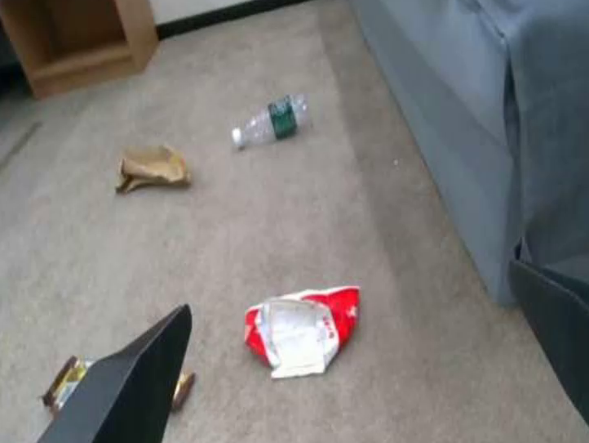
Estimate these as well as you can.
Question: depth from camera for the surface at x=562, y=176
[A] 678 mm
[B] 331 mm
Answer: [B]

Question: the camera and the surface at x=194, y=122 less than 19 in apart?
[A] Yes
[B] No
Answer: [B]

